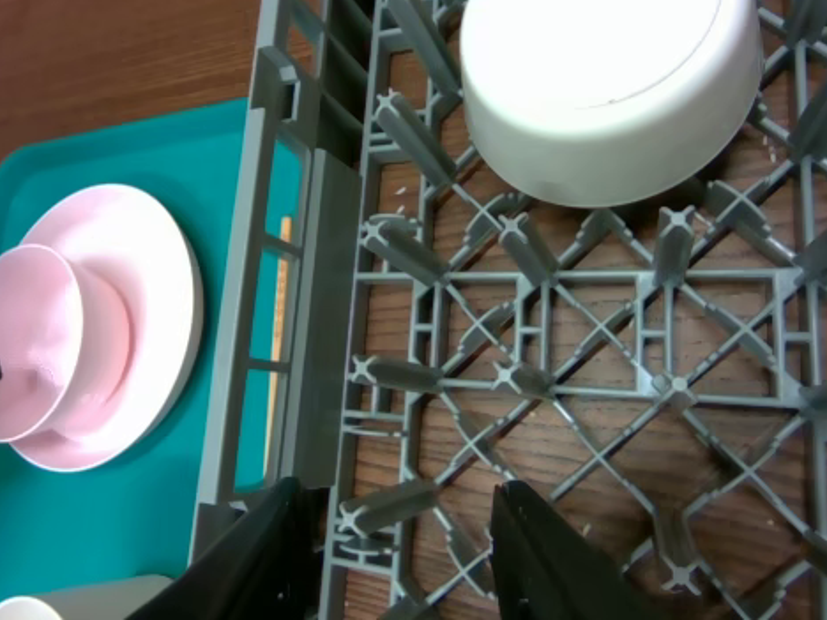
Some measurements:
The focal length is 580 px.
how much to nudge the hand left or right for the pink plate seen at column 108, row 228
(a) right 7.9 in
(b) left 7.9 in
b
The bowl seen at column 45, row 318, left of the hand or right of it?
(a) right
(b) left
b
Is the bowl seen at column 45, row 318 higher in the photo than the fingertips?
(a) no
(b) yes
b
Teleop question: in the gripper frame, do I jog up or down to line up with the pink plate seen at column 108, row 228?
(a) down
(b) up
a
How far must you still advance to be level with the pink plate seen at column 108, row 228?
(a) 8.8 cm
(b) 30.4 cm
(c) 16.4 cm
b
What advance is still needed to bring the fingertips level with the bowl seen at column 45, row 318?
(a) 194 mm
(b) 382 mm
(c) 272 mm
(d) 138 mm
c
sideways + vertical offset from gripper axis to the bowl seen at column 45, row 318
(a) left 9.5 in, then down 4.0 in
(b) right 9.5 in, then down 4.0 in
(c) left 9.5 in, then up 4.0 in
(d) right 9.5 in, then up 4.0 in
a
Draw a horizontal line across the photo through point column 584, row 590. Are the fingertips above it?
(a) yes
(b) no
a
